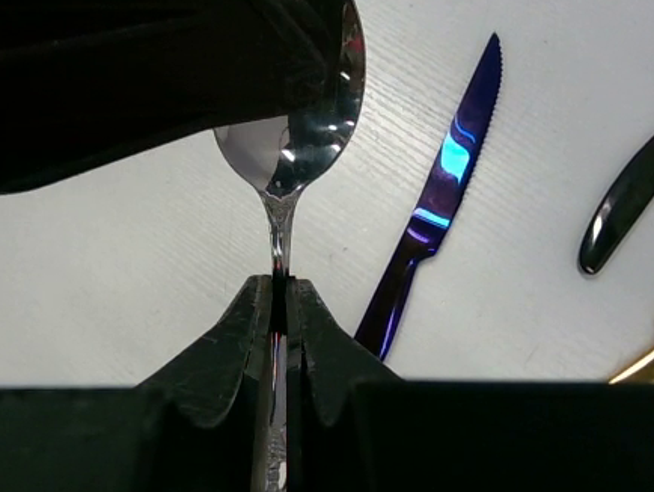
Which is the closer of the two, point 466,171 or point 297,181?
point 297,181

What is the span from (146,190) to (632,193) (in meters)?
0.24

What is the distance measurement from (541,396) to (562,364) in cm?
26.4

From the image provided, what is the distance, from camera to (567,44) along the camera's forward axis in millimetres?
294

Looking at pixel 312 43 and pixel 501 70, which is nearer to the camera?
pixel 312 43

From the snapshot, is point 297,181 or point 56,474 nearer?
point 56,474

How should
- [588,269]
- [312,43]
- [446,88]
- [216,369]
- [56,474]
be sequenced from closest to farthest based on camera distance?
[56,474], [216,369], [312,43], [588,269], [446,88]

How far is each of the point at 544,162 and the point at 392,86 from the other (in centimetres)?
8.3

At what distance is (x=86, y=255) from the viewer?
32.4cm

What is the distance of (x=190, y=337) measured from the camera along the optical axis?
309 mm

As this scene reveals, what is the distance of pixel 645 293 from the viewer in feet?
0.90

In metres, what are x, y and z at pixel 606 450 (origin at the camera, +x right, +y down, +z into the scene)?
(0.014, 0.011, 0.033)

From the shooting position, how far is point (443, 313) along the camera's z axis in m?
0.29

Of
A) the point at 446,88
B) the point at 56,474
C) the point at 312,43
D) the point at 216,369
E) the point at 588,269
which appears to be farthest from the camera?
the point at 446,88

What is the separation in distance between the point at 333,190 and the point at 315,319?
198 millimetres

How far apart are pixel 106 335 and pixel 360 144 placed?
171mm

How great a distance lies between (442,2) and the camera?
30.7cm

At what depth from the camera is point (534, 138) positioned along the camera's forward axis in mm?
291

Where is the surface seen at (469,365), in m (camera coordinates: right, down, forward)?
(0.065, 0.055, 0.284)

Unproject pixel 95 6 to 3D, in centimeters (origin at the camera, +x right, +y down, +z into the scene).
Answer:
(-3.8, -4.0, 9.3)

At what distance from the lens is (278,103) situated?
0.410 feet

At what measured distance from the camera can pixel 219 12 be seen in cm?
10.6
